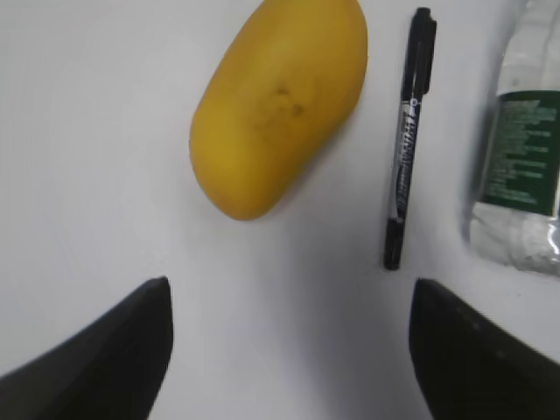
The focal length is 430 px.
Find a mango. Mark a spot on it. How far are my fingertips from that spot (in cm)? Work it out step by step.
Where the fingertips would meet: at (288, 307), depth ≈ 12.0 cm
Mango: at (286, 83), depth ≈ 18.1 cm
Ahead = object depth − fingertip depth = 18.1 − 12.0 = 6.1 cm
Right of the fingertips ≈ 0.0 cm
Down from the fingertips ≈ -7.8 cm
Distance = √(ahead² + right² + down²) = √(6.1² + 0.0² + (-7.8)²) = 9.9 cm
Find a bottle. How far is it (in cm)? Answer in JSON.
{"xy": [516, 212], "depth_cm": 19.1}
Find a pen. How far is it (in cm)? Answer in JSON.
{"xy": [424, 26], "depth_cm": 22.4}
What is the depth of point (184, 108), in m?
0.238
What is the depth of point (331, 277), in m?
0.242
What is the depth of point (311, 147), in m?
0.197
